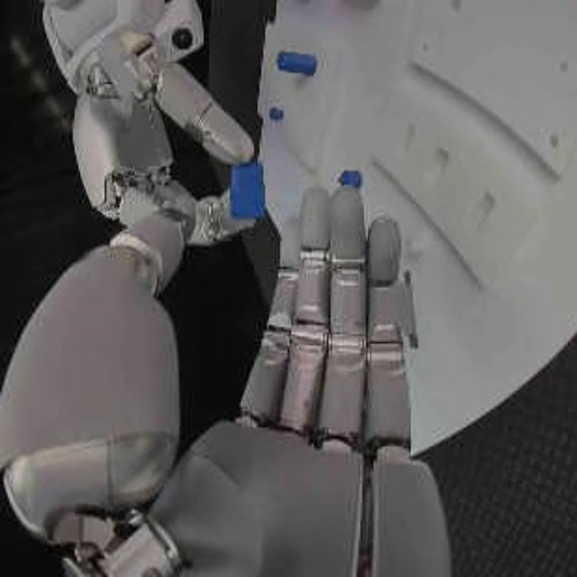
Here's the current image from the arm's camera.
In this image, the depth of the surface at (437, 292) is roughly 6.4 inches.
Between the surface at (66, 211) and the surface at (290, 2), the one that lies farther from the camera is the surface at (66, 211).
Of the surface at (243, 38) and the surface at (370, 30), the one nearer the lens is the surface at (370, 30).
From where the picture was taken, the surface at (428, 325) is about 6.8 inches away.
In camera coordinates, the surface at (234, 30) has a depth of 14.5 inches.
